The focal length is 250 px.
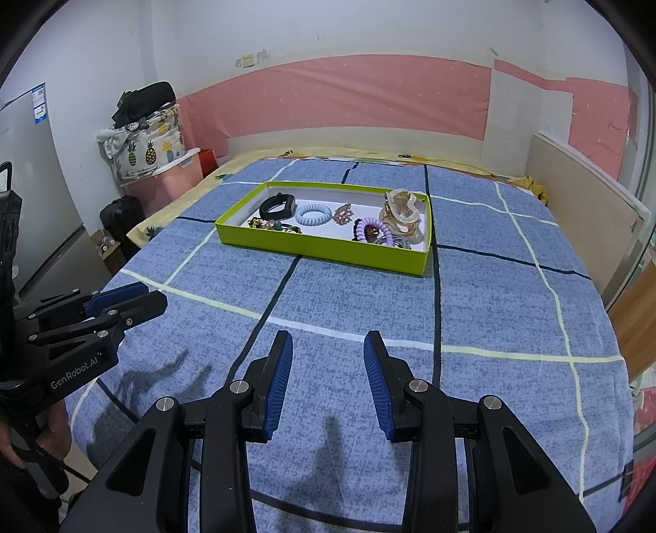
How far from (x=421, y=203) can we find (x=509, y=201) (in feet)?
0.76

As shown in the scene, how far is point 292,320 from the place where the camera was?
0.760 ft

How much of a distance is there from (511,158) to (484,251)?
1.30m

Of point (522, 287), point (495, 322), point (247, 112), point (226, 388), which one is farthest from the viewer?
point (247, 112)

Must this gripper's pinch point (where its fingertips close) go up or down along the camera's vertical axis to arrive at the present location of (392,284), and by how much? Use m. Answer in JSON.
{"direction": "up", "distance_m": 0.028}

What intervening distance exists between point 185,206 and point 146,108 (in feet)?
2.22

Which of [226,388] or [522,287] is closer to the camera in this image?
[226,388]

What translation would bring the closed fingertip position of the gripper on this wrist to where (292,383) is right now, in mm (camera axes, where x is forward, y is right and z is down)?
(56, -28, 49)

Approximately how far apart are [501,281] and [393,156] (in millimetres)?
1294

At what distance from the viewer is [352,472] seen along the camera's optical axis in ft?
0.42

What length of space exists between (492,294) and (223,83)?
1.93 metres

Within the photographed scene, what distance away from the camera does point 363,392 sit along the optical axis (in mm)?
176

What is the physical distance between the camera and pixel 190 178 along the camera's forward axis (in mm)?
1315

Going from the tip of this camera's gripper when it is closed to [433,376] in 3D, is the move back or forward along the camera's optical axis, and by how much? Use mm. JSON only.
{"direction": "forward", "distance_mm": 49}

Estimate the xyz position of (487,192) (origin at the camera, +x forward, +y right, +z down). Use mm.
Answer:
(418, 327, -170)

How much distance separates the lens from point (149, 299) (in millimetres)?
144

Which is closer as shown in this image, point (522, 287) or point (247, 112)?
point (522, 287)

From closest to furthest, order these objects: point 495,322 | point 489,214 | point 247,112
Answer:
point 495,322
point 489,214
point 247,112

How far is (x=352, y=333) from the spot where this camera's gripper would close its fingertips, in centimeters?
9.4

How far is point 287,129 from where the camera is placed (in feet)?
4.68

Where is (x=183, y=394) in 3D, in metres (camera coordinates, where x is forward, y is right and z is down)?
(0.173, -0.121, 0.101)

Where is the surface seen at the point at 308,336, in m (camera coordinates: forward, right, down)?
(0.218, -0.016, 0.053)

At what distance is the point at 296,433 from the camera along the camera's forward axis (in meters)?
0.15

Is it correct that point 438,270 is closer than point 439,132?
Yes

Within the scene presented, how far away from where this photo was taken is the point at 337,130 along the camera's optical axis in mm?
1348

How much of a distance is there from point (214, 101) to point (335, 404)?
6.572 ft

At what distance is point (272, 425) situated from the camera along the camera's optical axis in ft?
0.23
